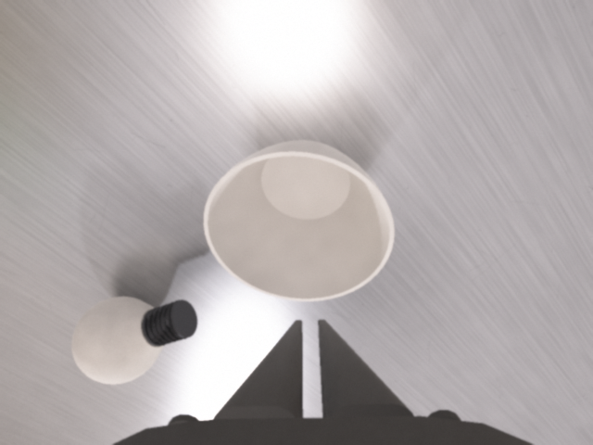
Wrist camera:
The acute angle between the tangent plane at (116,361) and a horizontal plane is 33°.
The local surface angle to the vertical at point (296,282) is 17°.
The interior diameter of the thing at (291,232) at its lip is 8.5cm.
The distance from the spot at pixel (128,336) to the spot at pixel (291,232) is 12.7cm.
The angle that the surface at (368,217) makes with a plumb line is 23°.
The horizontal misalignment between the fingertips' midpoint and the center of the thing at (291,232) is 3.3cm.
